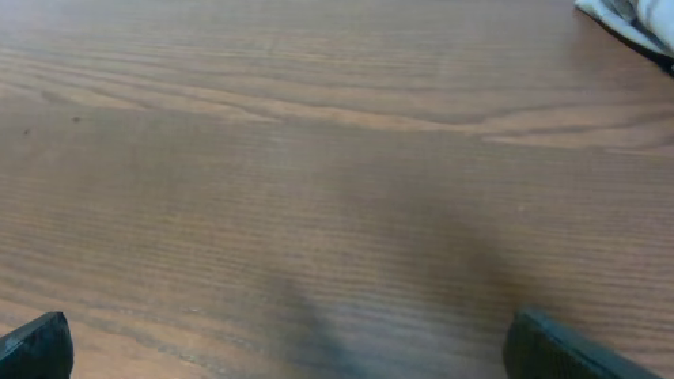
> I want to touch the white cloth near column 655, row 2. How should I move, in my own frame? (Unit: cm) Roughly is fine. Just the number. Use signs: + is left and up and forward.
-27, 6, 27
